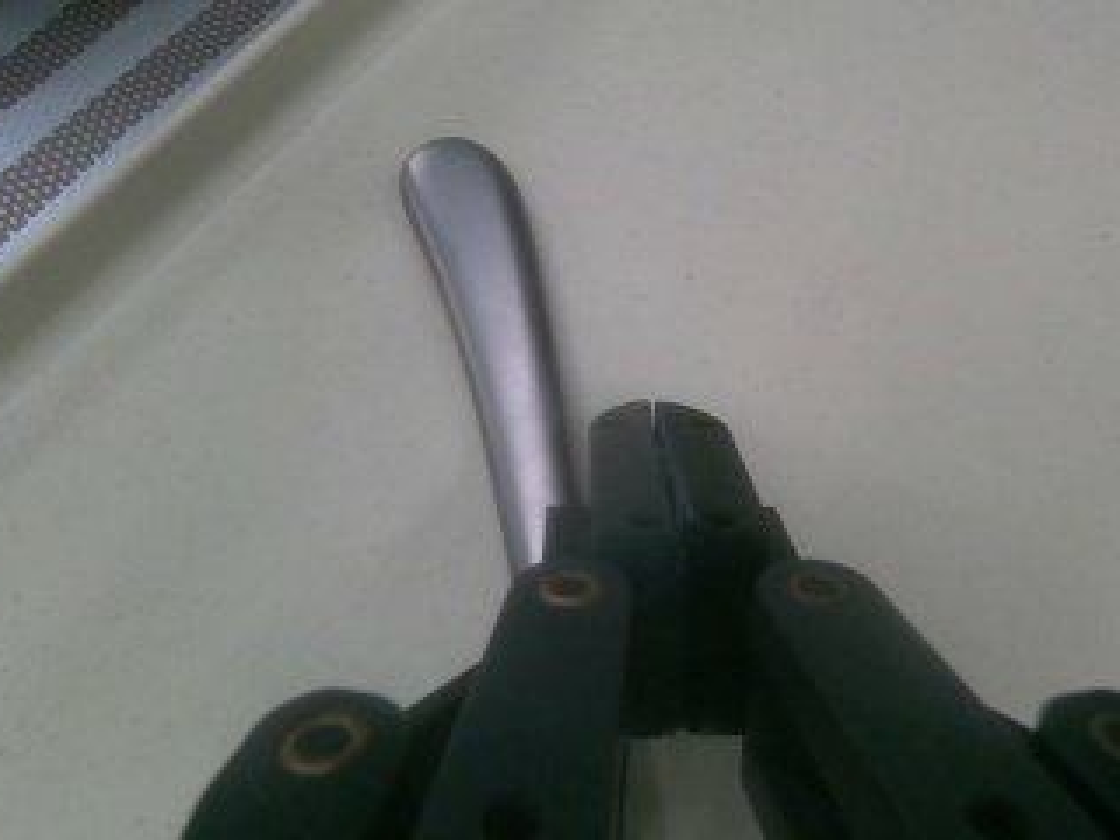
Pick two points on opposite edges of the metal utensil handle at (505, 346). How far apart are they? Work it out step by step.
True span: about 1.4 cm
Opposite edges: (464, 359), (551, 333)
Apparent span = sqrt((551 - 464)^2 + (359 - 333)^2) = 91 px
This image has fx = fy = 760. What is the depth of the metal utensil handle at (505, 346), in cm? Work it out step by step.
Depth = focal length * true span / apparent span = 760 * 1.4 / 91 = 11.7 cm
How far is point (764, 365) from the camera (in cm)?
12.2
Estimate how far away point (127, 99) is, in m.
0.14
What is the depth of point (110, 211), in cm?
11.9
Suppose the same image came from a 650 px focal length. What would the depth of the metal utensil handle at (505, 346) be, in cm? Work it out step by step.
Depth = focal length * true span / apparent span = 650 * 1.4 / 91 = 10.0 cm
